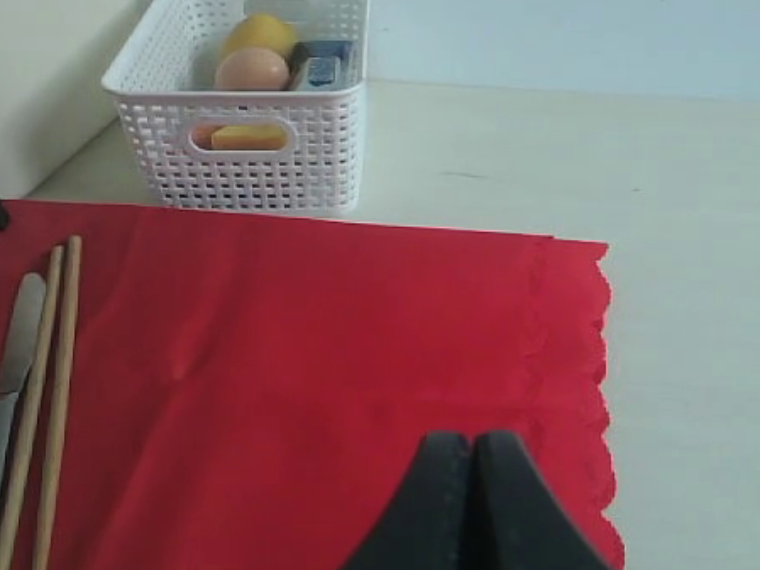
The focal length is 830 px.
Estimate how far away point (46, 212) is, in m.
0.49
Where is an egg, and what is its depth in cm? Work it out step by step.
Position in the image: (253, 66)
Opposite edges: (219, 69), (286, 69)
Size in pixels = 286 − 219 = 67 px
Actual size ≈ 4.7 cm
Depth = focal length × actual size / size in pixels = 830 × 4.7 / 67 = 58.2 cm
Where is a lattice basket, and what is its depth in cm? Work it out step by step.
Position in the image: (154, 109)
Opposite edges: (103, 84), (364, 93)
Size in pixels = √((364 − 103)² + (93 − 84)²) = 261 px
Actual size ≈ 14.6 cm
Depth = focal length × actual size / size in pixels = 830 × 14.6 / 261 = 46.4 cm
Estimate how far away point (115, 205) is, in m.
0.50
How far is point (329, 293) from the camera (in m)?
0.45
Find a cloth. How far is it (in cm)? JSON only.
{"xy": [268, 362], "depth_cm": 41.5}
